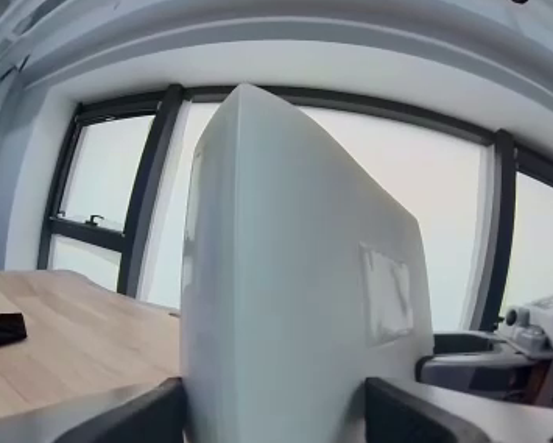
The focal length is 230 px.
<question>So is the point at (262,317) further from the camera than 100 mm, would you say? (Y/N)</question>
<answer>N</answer>
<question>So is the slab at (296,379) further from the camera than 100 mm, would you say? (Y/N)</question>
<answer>N</answer>
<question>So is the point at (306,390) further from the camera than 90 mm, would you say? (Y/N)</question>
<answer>N</answer>
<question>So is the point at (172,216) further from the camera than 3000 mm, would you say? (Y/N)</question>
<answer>N</answer>
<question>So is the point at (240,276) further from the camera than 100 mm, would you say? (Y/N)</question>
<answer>N</answer>
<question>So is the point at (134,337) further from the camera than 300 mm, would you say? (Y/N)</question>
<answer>Y</answer>
